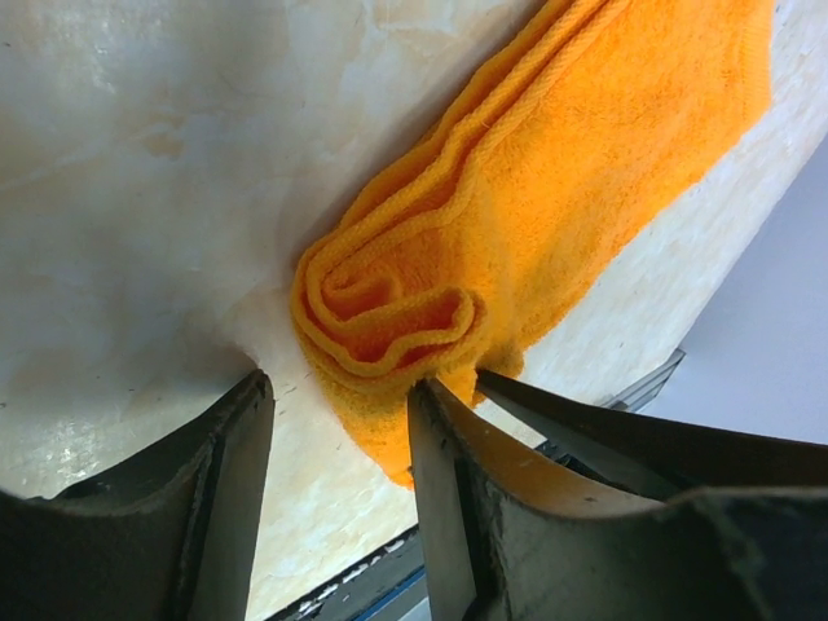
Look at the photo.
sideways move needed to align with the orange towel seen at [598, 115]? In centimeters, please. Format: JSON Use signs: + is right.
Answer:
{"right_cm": 7.6}
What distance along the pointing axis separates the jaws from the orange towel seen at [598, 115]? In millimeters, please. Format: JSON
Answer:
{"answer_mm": 66}
